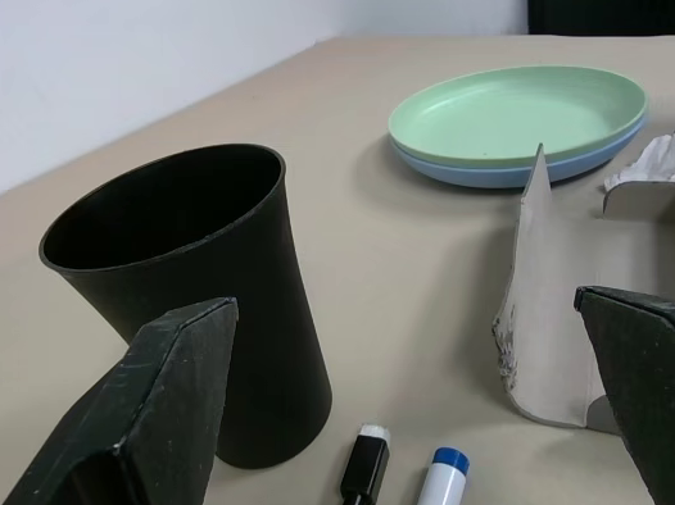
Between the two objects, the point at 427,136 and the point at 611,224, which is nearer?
the point at 611,224

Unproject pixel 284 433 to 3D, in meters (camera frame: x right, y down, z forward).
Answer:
(-0.021, 0.074, 0.207)

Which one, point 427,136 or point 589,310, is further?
point 427,136

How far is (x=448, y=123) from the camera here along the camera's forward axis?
0.436 meters

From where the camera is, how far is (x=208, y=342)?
0.288ft

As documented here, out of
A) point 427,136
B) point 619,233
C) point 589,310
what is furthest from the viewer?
point 427,136

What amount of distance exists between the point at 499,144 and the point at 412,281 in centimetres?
15.8

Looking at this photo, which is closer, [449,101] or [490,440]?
[490,440]

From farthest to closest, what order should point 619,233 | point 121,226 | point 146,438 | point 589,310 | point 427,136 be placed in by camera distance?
point 427,136, point 619,233, point 121,226, point 589,310, point 146,438

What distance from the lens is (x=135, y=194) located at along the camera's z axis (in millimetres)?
200

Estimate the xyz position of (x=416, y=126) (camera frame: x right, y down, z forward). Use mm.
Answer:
(70, -111, 443)

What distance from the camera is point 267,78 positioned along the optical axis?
0.701 meters

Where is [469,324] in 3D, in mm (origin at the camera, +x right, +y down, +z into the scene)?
(67, 37, 256)

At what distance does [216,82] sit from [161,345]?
0.768 metres

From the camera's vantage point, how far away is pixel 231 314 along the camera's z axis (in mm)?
103

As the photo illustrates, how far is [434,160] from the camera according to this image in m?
0.352

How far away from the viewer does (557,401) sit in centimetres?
20.8

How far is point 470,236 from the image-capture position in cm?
31.2

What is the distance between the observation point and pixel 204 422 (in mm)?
83

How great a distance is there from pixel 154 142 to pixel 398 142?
1.092 ft

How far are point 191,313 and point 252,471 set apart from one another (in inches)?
6.03

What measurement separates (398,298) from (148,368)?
0.223 meters

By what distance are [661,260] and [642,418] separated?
21.2cm
